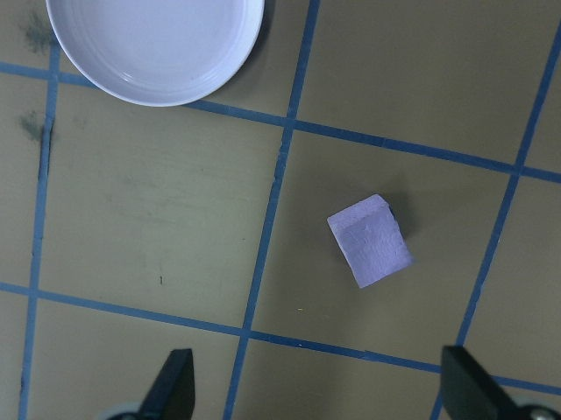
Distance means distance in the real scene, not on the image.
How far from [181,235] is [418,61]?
0.300 metres

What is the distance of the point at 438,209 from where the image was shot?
16.81 inches

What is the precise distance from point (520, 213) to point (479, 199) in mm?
48

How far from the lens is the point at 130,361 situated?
466 mm

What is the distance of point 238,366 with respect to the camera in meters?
0.466

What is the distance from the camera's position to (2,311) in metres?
0.454

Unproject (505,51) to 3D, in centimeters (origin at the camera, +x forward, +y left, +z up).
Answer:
(39.4, -21.5, 15.3)

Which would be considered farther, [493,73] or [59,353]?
[59,353]

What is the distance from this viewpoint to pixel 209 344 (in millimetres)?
461

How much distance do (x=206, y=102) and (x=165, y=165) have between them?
0.078 metres

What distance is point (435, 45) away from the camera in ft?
1.292

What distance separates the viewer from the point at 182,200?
0.427 m

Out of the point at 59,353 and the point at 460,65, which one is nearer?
the point at 460,65

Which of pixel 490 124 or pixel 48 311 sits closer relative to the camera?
pixel 490 124

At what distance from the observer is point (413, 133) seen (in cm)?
41.1

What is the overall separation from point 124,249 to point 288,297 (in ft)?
0.609

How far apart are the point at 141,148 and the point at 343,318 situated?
0.284 metres

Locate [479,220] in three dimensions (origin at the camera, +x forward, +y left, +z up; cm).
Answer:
(42.9, -20.6, -1.4)

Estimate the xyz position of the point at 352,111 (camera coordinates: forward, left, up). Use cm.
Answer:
(40.7, -6.8, 9.7)

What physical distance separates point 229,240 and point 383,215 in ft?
0.544

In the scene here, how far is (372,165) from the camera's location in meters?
0.418
